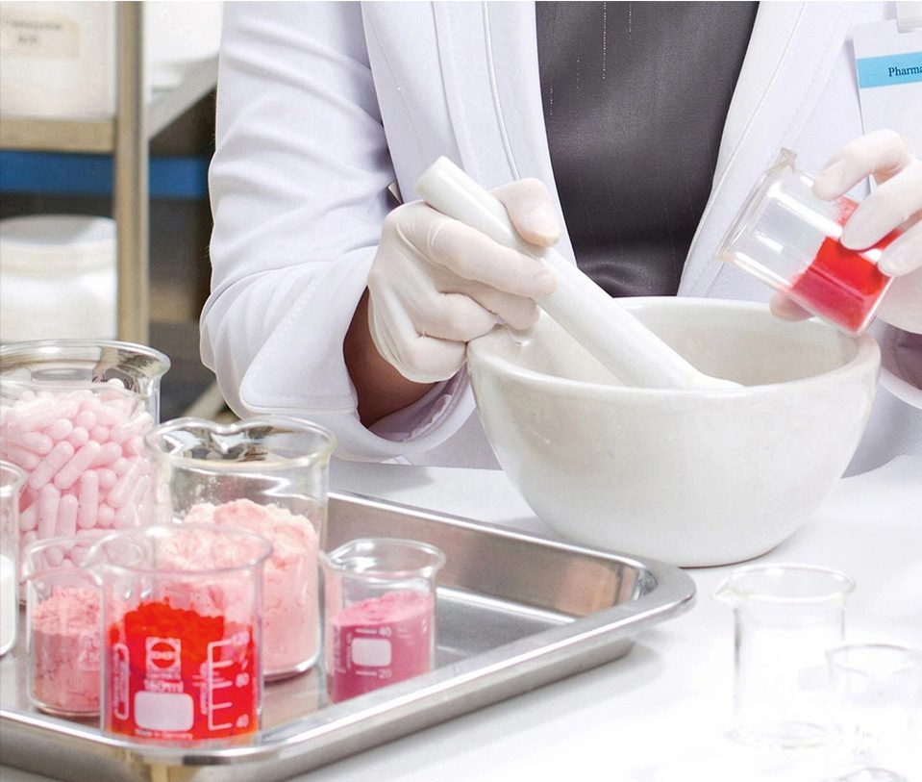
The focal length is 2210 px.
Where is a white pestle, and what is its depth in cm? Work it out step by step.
Pixel: (569, 293)
Endpoints: (428, 169), (739, 386)
Apparent span = √((739 − 428)² + (386 − 169)²) = 379 px
Physical span ≈ 16.4 cm
Distance from the camera = focal length × physical span ÷ apparent span = 2210 × 16.4 ÷ 379 = 95.6 cm
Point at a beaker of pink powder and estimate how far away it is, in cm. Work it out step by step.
Pixel: (261, 504)
Endpoints: (211, 421), (318, 656)
Apparent span = √((318 − 211)² + (656 − 421)²) = 258 px
Physical span ≈ 9.9 cm
Distance from the camera = focal length × physical span ÷ apparent span = 2210 × 9.9 ÷ 258 = 84.8 cm
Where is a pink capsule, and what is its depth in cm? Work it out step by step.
Pixel: (88, 499)
Endpoints: (86, 528), (90, 469)
Apparent span = √((90 − 86)² + (528 − 469)²) = 59 px
Physical span ≈ 2.4 cm
Distance from the camera = focal length × physical span ÷ apparent span = 2210 × 2.4 ÷ 59 = 89.9 cm
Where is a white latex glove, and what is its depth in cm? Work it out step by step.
Pixel: (455, 281)
Endpoints: (376, 346), (549, 204)
Apparent span = √((549 − 376)² + (346 − 204)²) = 224 px
Physical span ≈ 10.0 cm
Distance from the camera = focal length × physical span ÷ apparent span = 2210 × 10.0 ÷ 224 = 98.7 cm
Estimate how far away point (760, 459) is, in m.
0.904
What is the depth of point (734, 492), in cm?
91.0
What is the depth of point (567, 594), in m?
0.895
